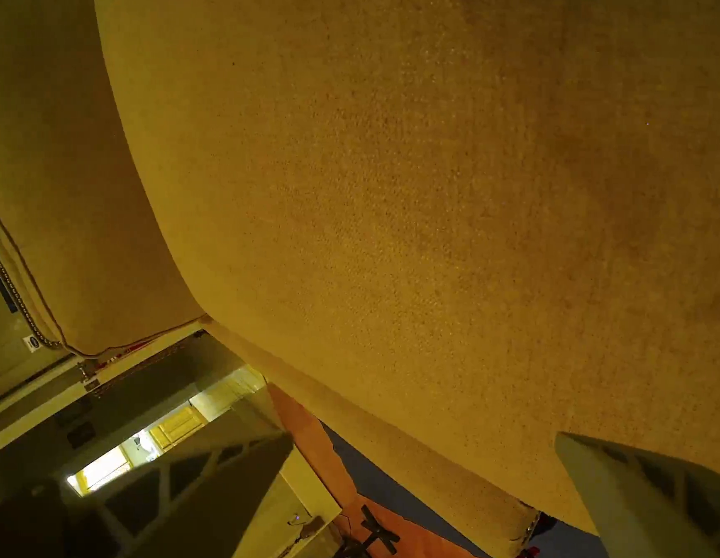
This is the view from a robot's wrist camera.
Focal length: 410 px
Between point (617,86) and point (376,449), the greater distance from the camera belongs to point (376,449).
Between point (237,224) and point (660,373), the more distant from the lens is point (237,224).
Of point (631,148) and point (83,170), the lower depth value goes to point (631,148).
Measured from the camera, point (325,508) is 3221 mm away.
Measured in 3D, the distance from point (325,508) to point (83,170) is 3397 mm.
